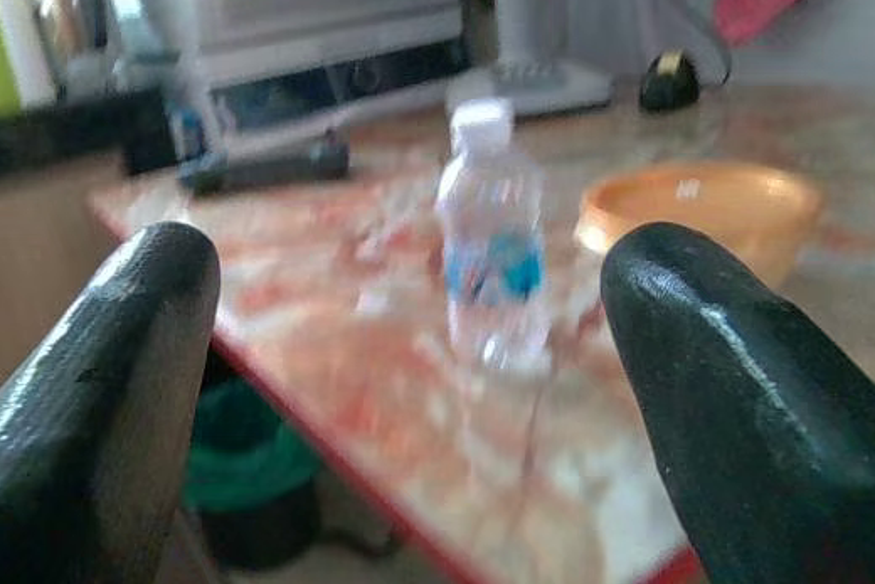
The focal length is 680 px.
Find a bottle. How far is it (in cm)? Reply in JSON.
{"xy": [493, 244], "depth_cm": 33.3}
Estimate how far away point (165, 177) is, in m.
0.945
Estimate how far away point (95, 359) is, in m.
0.067
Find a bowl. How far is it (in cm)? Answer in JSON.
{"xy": [699, 216], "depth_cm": 40.6}
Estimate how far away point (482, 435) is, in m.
0.309
